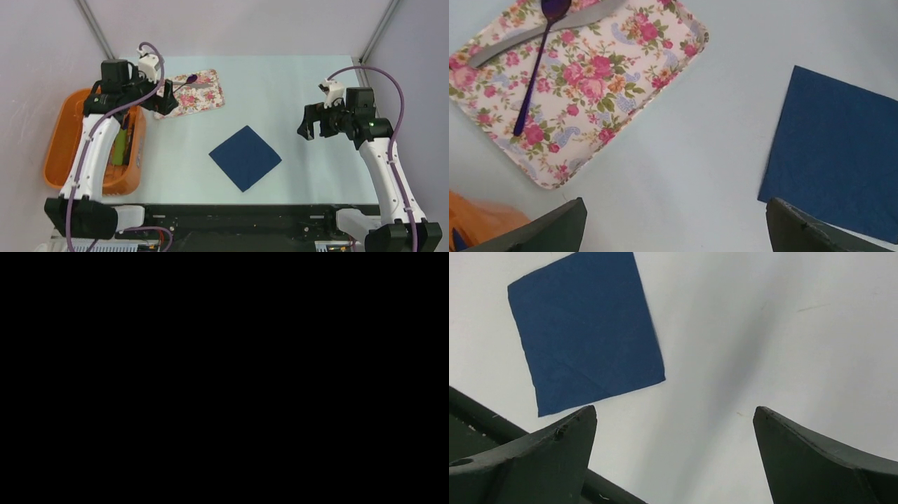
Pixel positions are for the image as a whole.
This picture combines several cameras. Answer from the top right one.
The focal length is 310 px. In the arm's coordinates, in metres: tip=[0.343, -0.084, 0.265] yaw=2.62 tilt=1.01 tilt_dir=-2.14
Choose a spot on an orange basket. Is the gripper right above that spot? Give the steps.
Orange basket: at (466, 224)
Going straight down, the gripper lands at: (663, 209)
Offset right in the picture ≈ -0.145 m
Offset up in the picture ≈ -0.011 m
Picture right, in the arm's axes = (cos(yaw), sin(yaw)) = (cos(2.62), sin(2.62)) = (-0.867, 0.498)
Picture up, in the arm's axes = (-sin(yaw), cos(yaw)) = (-0.498, -0.867)
Move = offset right × picture right + offset up × picture up = -0.145 × (-0.867, 0.498) + (-0.011) × (-0.498, -0.867) = (0.131, -0.063) m
Goal = tip + move = (0.343, -0.084) + (0.131, -0.063) = (0.474, -0.147) m
Distance to move = √(0.131² + (-0.063)²) = 0.145 m
Lined up (within 0.02 m)? 0.145 ≥ 0.02, so no
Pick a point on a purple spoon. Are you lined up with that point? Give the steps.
Purple spoon: at (540, 51)
Going straight down, the gripper lands at: (663, 209)
Offset right in the picture ≈ -0.157 m
Offset up in the picture ≈ 0.201 m
Picture right, in the arm's axes = (cos(yaw), sin(yaw)) = (cos(2.62), sin(2.62)) = (-0.867, 0.498)
Picture up, in the arm's axes = (-sin(yaw), cos(yaw)) = (-0.498, -0.867)
Move = offset right × picture right + offset up × picture up = -0.157 × (-0.867, 0.498) + 0.201 × (-0.498, -0.867) = (0.036, -0.252) m
Goal = tip + move = (0.343, -0.084) + (0.036, -0.252) = (0.379, -0.336) m
Distance to move = √(0.036² + (-0.252)²) = 0.255 m
Lined up (within 0.02 m)? 0.255 ≥ 0.02, so no
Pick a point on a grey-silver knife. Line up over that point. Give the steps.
Grey-silver knife: at (551, 29)
Going straight down, the gripper lands at: (663, 209)
Offset right in the picture ≈ -0.147 m
Offset up in the picture ≈ 0.235 m
Picture right, in the arm's axes = (cos(yaw), sin(yaw)) = (cos(2.62), sin(2.62)) = (-0.867, 0.498)
Picture up, in the arm's axes = (-sin(yaw), cos(yaw)) = (-0.498, -0.867)
Move = offset right × picture right + offset up × picture up = -0.147 × (-0.867, 0.498) + 0.235 × (-0.498, -0.867) = (0.010, -0.277) m
Goal = tip + move = (0.343, -0.084) + (0.010, -0.277) = (0.353, -0.361) m
Distance to move = √(0.010² + (-0.277)²) = 0.277 m
Lined up to begin with (within 0.02 m)? 0.277 ≥ 0.02, so no
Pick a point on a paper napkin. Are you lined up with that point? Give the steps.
Paper napkin: at (844, 152)
Going straight down, the gripper lands at: (663, 209)
Offset right in the picture ≈ 0.250 m
Offset up in the picture ≈ 0.075 m
Picture right, in the arm's axes = (cos(yaw), sin(yaw)) = (cos(2.62), sin(2.62)) = (-0.867, 0.498)
Picture up, in the arm's axes = (-sin(yaw), cos(yaw)) = (-0.498, -0.867)
Move = offset right × picture right + offset up × picture up = 0.250 × (-0.867, 0.498) + 0.075 × (-0.498, -0.867) = (-0.254, 0.059) m
Goal = tip + move = (0.343, -0.084) + (-0.254, 0.059) = (0.089, -0.025) m
Distance to move = √((-0.254)² + 0.059²) = 0.261 m
Lined up (within 0.02 m)? 0.261 ≥ 0.02, so no
